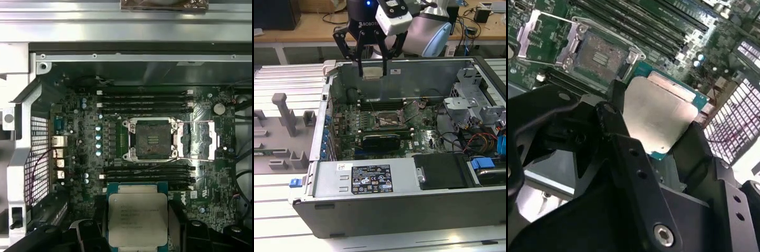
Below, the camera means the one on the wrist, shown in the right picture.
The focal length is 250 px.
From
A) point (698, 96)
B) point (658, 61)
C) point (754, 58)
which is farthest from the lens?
point (658, 61)

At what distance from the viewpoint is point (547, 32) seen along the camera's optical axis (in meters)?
0.319

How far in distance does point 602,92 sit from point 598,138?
264 millimetres

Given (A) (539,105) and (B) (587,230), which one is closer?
(B) (587,230)

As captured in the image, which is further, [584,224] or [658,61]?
[658,61]

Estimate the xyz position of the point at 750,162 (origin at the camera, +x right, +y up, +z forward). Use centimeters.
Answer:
(10.4, -3.2, 22.2)

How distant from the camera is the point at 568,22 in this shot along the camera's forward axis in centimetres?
31.2

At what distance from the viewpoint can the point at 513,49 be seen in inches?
13.00

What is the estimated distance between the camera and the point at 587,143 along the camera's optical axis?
0.107 meters

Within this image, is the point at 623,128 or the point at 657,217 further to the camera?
the point at 623,128

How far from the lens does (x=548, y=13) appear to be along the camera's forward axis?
1.007 ft

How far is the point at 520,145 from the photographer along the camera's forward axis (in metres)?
0.084

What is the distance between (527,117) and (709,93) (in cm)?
29.0

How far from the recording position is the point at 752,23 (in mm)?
296

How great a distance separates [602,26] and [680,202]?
0.908 feet

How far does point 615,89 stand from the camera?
137 mm

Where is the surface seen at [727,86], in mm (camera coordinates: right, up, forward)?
(123, 51, 326)

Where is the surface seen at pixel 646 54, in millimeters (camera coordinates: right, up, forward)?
(17, 94, 329)

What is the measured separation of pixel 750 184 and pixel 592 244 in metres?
0.081

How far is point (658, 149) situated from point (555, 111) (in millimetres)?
80

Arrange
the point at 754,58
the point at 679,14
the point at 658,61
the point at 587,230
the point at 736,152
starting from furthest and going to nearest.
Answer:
the point at 658,61, the point at 679,14, the point at 754,58, the point at 736,152, the point at 587,230

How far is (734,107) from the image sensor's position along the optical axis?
0.290m

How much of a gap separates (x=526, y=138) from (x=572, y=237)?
3.9 centimetres
